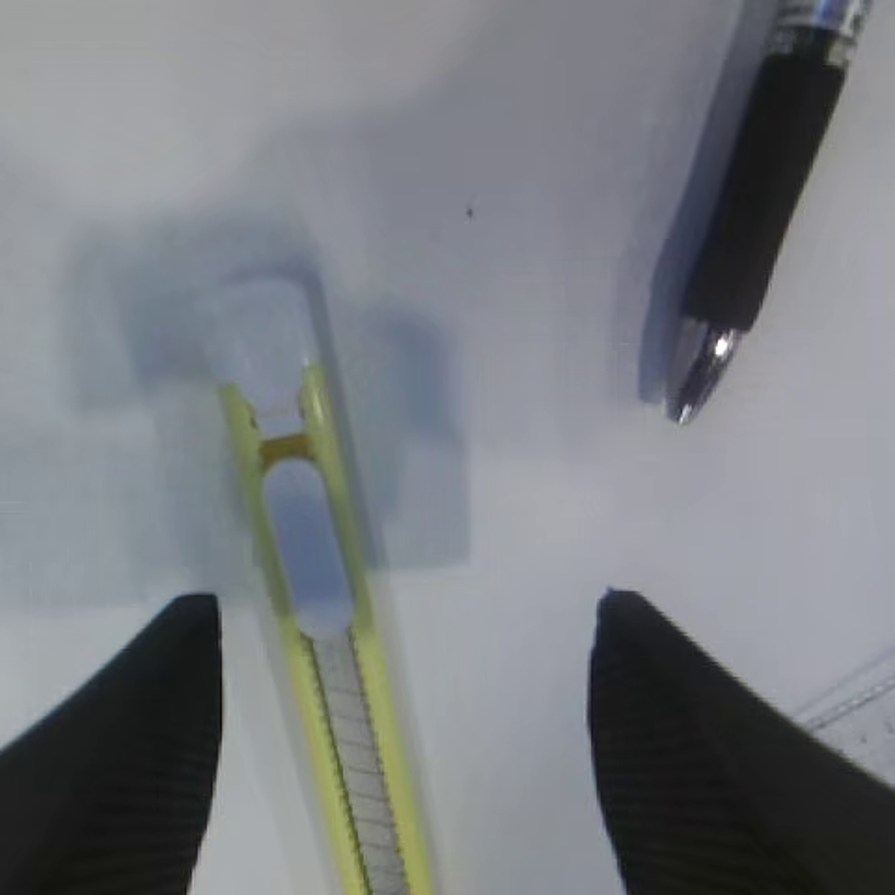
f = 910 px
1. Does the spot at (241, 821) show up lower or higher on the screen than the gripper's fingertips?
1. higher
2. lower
2
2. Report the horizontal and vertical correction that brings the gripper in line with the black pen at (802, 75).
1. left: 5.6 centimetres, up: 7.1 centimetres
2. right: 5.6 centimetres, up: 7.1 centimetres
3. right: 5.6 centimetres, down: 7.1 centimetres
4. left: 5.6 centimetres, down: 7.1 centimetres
2
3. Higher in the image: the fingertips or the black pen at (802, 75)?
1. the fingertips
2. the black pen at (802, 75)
2
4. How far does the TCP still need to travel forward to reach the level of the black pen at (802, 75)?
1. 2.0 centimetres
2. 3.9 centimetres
2
